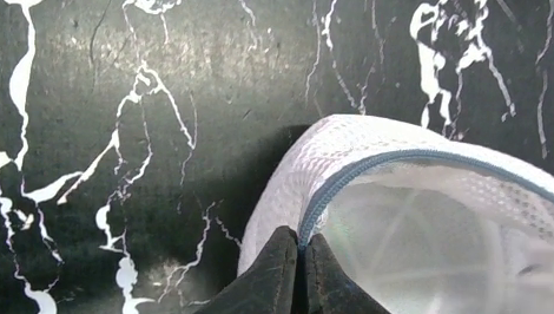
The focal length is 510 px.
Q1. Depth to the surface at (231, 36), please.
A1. 0.231 meters.

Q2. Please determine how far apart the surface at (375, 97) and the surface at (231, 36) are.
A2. 0.080 meters.

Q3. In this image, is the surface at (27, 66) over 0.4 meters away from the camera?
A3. Nope.

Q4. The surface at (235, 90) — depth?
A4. 0.232 meters.

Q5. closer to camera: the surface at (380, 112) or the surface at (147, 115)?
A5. The surface at (147, 115).

